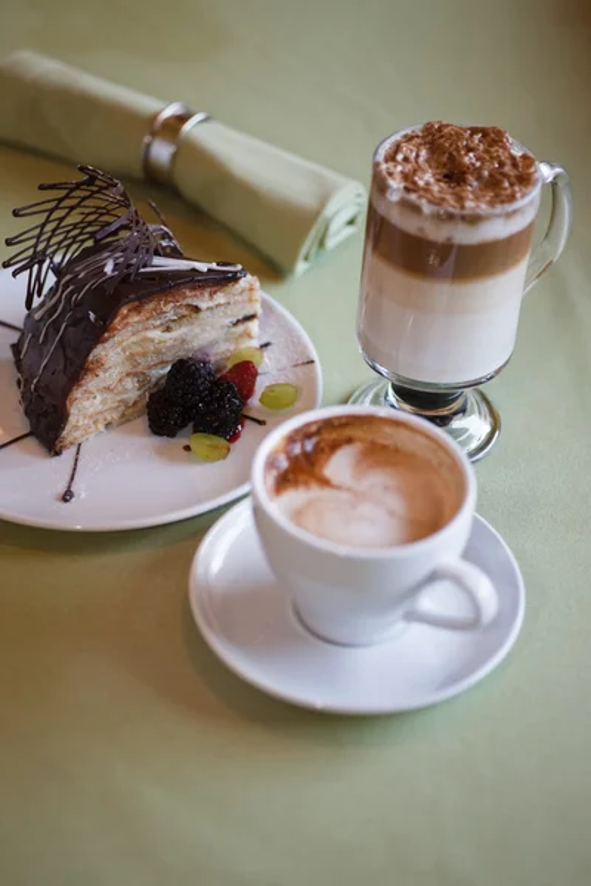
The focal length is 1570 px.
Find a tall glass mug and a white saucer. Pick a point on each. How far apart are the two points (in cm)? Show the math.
Tall glass mug: at (449, 296), depth ≈ 73.0 cm
White saucer: at (331, 668), depth ≈ 65.5 cm
Offset in the image plane ≈ 17.2 cm
Depth offset = 73.0 − 65.5 = 7.5 cm
Straight-line distance = √(offset in the image plane² + depth offset²) = √(17.2² + 7.5²) = 18.8 cm
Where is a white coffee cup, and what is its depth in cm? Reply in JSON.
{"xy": [370, 572], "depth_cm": 62.2}
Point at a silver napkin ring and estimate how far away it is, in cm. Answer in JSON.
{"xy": [167, 141], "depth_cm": 93.3}
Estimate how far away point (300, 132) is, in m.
1.021
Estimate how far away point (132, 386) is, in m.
0.816
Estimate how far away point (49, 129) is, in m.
0.971
